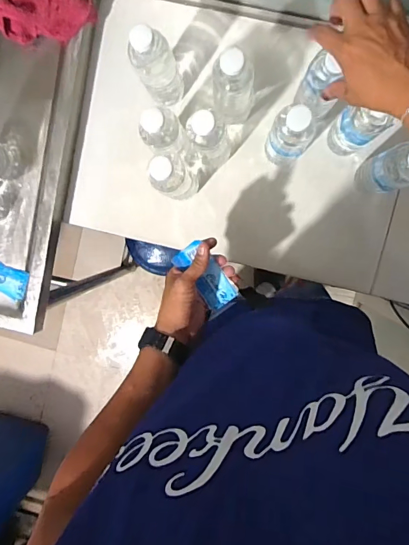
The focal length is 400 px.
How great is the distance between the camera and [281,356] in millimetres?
464

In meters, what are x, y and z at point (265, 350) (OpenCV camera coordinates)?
(0.072, 0.092, 0.482)

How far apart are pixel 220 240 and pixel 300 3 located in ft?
1.303

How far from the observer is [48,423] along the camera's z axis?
5.350 feet

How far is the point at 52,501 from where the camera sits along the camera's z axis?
43.3 cm

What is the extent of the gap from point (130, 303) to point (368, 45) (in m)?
1.306

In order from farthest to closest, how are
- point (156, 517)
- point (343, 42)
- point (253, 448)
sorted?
point (343, 42) → point (253, 448) → point (156, 517)

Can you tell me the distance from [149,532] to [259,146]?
1.979 feet

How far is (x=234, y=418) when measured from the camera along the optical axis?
0.375m

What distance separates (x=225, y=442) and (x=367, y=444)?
0.115 metres

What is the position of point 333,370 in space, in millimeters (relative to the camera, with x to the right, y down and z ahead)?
(135, 102, 422)

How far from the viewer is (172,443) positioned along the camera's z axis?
13.91 inches

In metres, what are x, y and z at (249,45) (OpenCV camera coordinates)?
(0.077, -0.393, 0.701)

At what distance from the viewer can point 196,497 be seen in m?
0.293

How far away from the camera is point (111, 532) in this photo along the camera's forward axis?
11.05 inches

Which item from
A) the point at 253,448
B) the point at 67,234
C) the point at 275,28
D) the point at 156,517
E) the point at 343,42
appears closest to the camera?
the point at 156,517

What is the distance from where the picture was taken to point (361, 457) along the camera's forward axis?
0.282 metres

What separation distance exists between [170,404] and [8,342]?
1376 mm

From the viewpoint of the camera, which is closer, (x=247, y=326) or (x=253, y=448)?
(x=253, y=448)

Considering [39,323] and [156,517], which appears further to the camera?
[39,323]

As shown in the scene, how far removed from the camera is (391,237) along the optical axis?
71.4 centimetres

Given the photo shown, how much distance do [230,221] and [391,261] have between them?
0.294 metres

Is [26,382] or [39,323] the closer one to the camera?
[39,323]
